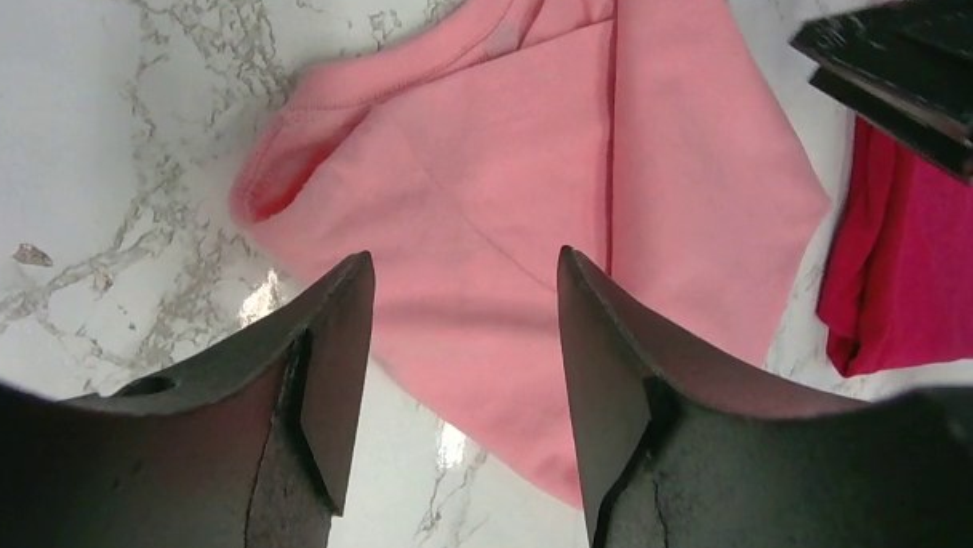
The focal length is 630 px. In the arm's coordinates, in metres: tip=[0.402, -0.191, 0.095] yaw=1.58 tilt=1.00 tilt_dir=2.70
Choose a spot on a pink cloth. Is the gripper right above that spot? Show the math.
Pink cloth: at (591, 108)
Spot straight below the gripper: (359, 246)
Gap right in the picture ≈ 0.109 m
Gap up in the picture ≈ 0.050 m
Picture right, in the arm's axes = (cos(yaw), sin(yaw)) = (cos(1.58), sin(1.58)) = (-0.009, 1.000)
Picture up, in the arm's axes = (-sin(yaw), cos(yaw)) = (-1.000, -0.009)
Move = gap right * picture right + gap up * picture up = 0.109 * (-0.009, 1.000) + 0.050 * (-1.000, -0.009) = (-0.051, 0.109) m
Target = tip + move = (0.402, -0.191) + (-0.051, 0.109) = (0.351, -0.082) m
Length of the move = sqrt((-0.051)^2 + 0.109^2) = 0.120 m
Lined up (within 0.02 m)? 0.120 >= 0.02, so no
